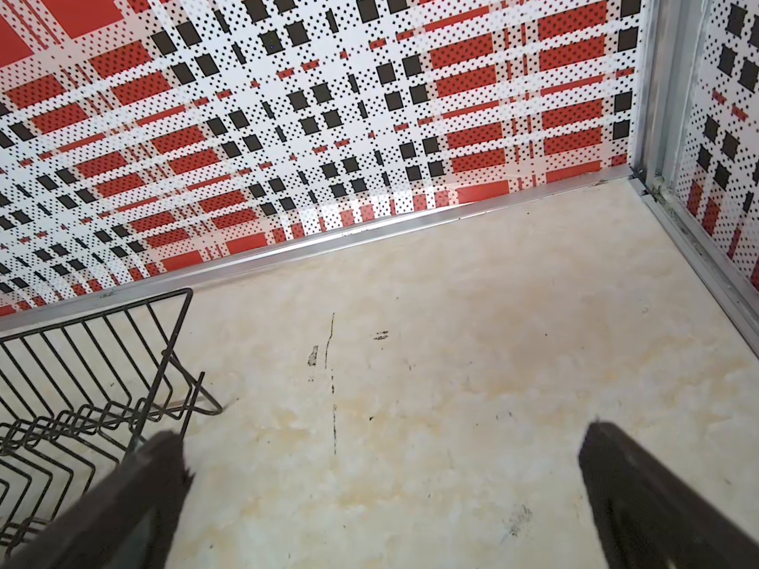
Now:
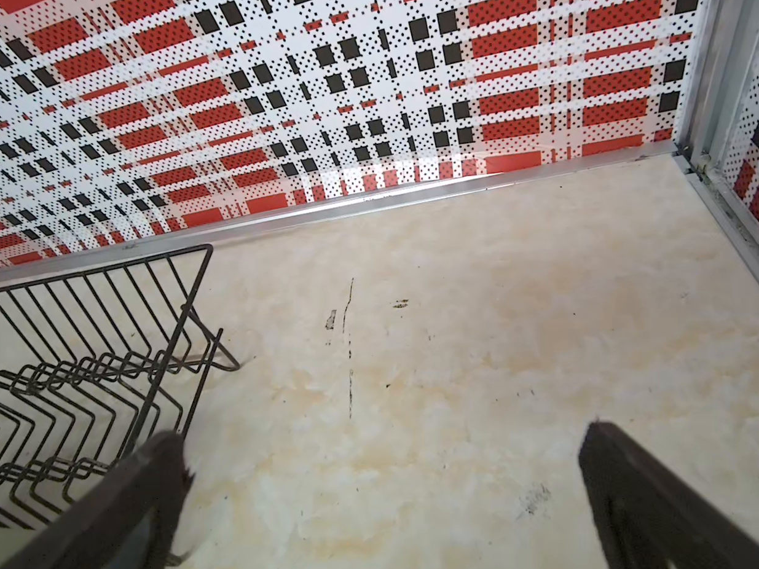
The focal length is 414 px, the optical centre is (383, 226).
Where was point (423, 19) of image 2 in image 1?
[389, 64]
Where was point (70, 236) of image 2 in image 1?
[45, 287]
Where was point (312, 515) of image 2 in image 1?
[300, 557]
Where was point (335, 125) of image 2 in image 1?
[311, 164]
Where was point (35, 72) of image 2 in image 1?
[12, 127]
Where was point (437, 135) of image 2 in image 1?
[410, 169]
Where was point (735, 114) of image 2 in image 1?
[680, 139]
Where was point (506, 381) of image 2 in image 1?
[485, 405]
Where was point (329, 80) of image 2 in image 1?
[303, 122]
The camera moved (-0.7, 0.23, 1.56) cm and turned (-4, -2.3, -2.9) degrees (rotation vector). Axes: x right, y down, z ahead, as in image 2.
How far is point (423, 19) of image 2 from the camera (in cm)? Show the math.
Same point in image 1: (389, 64)
Lens distortion: small, but non-square pixels can throw off triangulation
Depth ≈ 43.4 cm
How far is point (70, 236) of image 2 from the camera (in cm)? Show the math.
Same point in image 1: (45, 287)
Lens distortion: small
With the camera's turn undone = (45, 287) rotated by (4, 2.3, 2.9) degrees = (72, 240)
Shift in y = 240 − 236 = 4 px, too small to triangulate
Depth ≈ 69.6 cm
